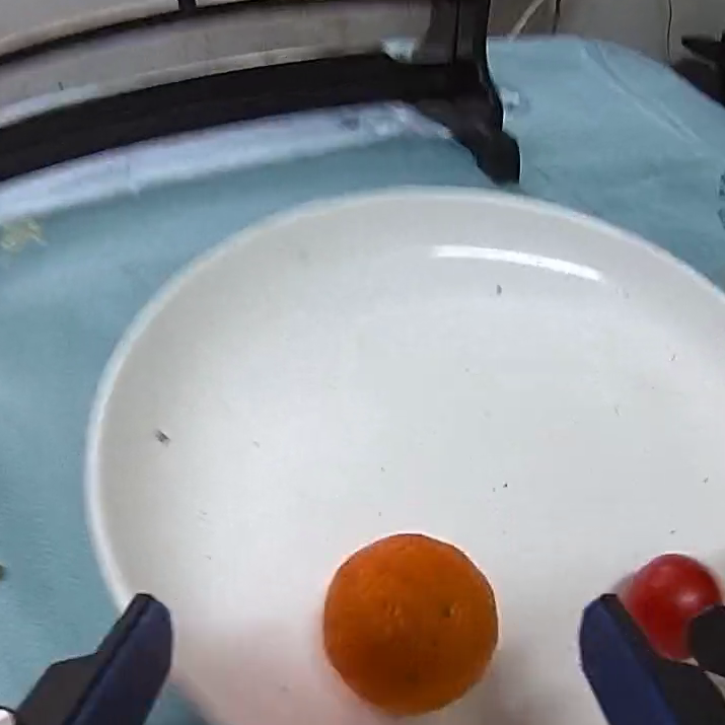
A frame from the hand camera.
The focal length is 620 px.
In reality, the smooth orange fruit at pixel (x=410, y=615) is 4.2 cm wide.
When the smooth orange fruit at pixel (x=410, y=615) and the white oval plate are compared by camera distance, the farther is the white oval plate.
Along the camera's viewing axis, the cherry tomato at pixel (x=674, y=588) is 14.9 cm out.
